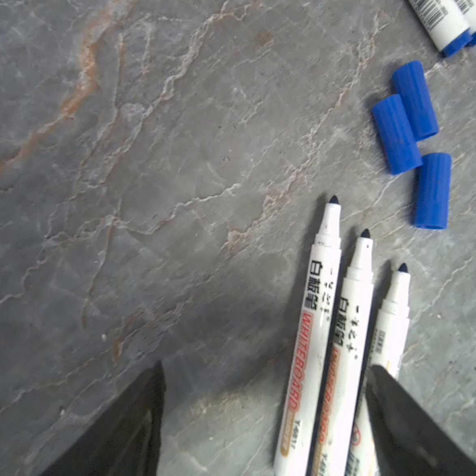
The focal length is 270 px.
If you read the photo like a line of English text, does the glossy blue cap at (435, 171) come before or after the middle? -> After
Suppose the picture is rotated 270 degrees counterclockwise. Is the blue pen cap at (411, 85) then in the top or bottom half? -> Bottom
